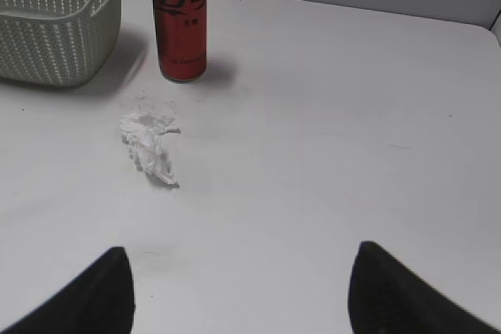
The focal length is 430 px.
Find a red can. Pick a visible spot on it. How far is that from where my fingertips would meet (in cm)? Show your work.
Where the fingertips would meet: pixel (244, 280), depth ≈ 12.1 cm
Red can: pixel (181, 14), depth ≈ 42.4 cm
Ahead = object depth − fingertip depth = 42.4 − 12.1 = 30.3 cm
Right of the fingertips ≈ -6.5 cm
Down from the fingertips ≈ -19.5 cm
Total distance = √(ahead² + right² + down²) = √(30.3² + (-6.5)² + (-19.5)²) = 36.6 cm
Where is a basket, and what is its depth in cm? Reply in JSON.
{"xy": [50, 39], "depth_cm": 40.0}
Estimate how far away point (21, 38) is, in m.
0.399
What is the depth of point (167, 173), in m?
0.397
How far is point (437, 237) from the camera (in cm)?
38.1
